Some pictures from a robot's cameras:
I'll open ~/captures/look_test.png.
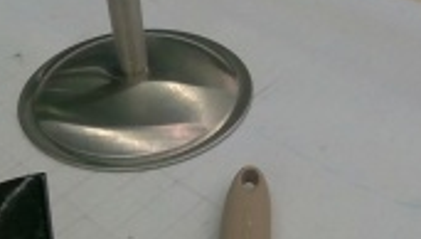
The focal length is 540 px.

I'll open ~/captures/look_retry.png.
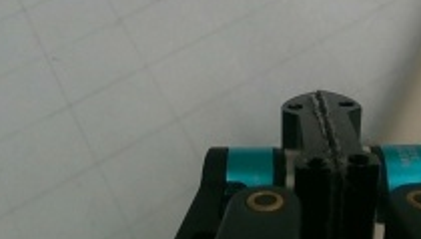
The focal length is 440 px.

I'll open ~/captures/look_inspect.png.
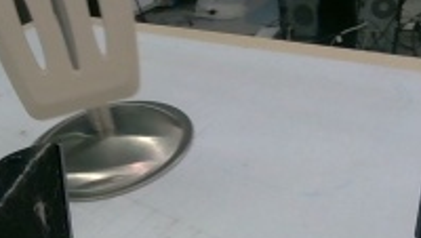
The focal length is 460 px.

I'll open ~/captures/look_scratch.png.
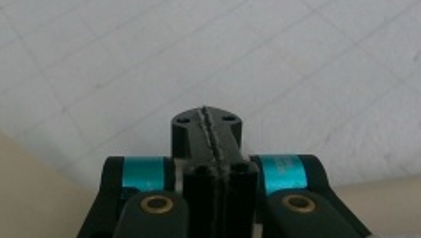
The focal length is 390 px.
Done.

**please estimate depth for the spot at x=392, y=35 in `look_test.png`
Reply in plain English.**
In camera coordinates, the spot at x=392, y=35 in `look_test.png` has a depth of 391 millimetres.

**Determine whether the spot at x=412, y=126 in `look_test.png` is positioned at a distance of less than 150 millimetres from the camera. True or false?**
False.

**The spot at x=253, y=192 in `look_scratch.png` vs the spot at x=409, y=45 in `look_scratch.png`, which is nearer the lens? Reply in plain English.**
From the camera's viewpoint, the closer of the spot at x=253, y=192 in `look_scratch.png` and the spot at x=409, y=45 in `look_scratch.png` is the spot at x=253, y=192 in `look_scratch.png`.

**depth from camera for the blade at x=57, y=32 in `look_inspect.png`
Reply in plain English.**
The blade at x=57, y=32 in `look_inspect.png` is at a depth of 305 millimetres.

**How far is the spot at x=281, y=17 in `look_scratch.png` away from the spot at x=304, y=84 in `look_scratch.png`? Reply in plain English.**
The distance from the spot at x=281, y=17 in `look_scratch.png` to the spot at x=304, y=84 in `look_scratch.png` is 30 millimetres.

